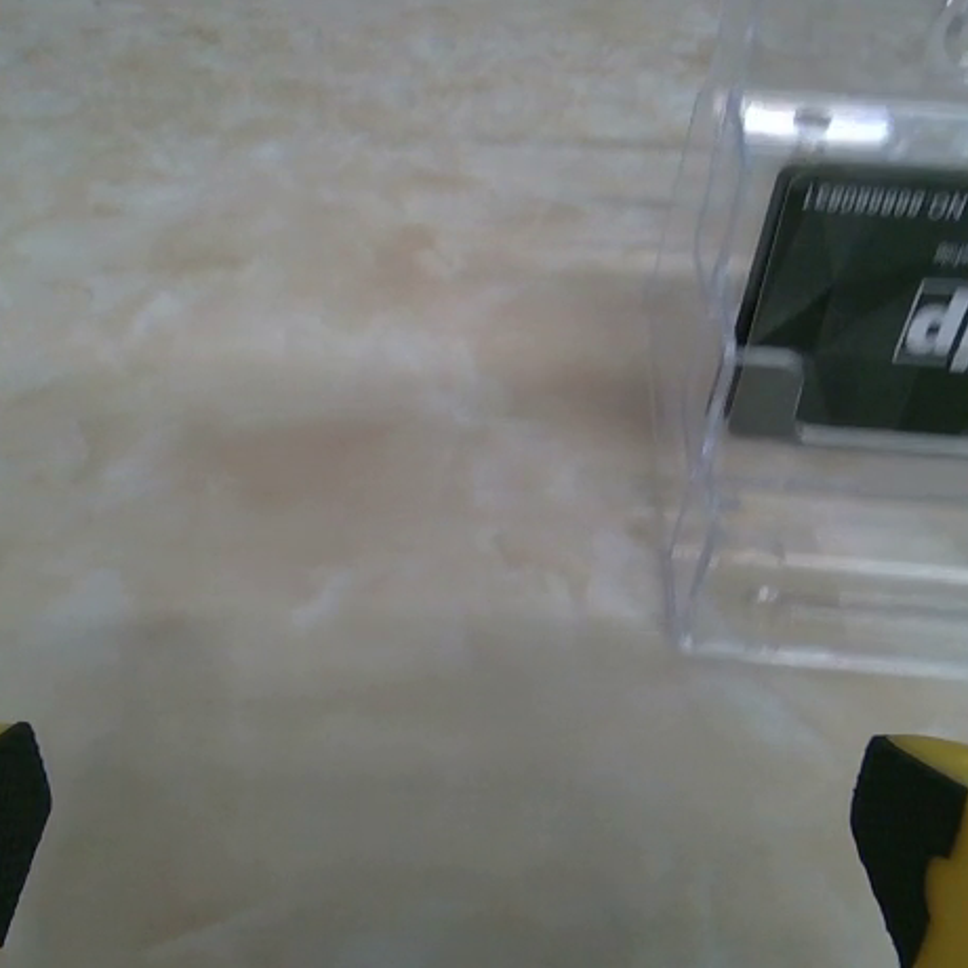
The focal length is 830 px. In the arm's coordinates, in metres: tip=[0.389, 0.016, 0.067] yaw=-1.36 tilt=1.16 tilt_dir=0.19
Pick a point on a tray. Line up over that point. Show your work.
Tray: at (878, 600)
Going straight down, the gripper lands at: (437, 899)
Offset right in the image ≈ 0.092 m
Offset up in the image ≈ 0.057 m
Image right, in the arm's axes = (cos(yaw), sin(yaw)) = (cos(-1.36), sin(-1.36)) = (0.209, -0.978)
Image up, in the arm's axes = (-sin(yaw), cos(yaw)) = (0.978, 0.209)
Move = offset right · image right + offset up · image up = 0.092 · (0.209, -0.978) + 0.057 · (0.978, 0.209) = (0.075, -0.078) m
Target = tip + move = (0.389, 0.016) + (0.075, -0.078) = (0.464, -0.062) m
Distance to move = √(0.075² + (-0.078)²) = 0.108 m
Lined up before moving (within 0.02 m)? 0.108 ≥ 0.02, so no
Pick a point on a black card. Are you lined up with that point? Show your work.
Black card: at (931, 304)
Going straight down, the gripper lands at: (437, 899)
Offset right in the image ≈ 0.087 m
Offset up in the image ≈ 0.085 m
Image right, in the arm's axes = (cos(yaw), sin(yaw)) = (cos(-1.36), sin(-1.36)) = (0.209, -0.978)
Image up, in the arm's axes = (-sin(yaw), cos(yaw)) = (0.978, 0.209)
Move = offset right · image right + offset up · image up = 0.087 · (0.209, -0.978) + 0.085 · (0.978, 0.209) = (0.101, -0.067) m
Target = tip + move = (0.389, 0.016) + (0.101, -0.067) = (0.490, -0.051) m
Distance to move = √(0.101² + (-0.067)²) = 0.121 m
Lined up (within 0.02 m)? 0.121 ≥ 0.02, so no
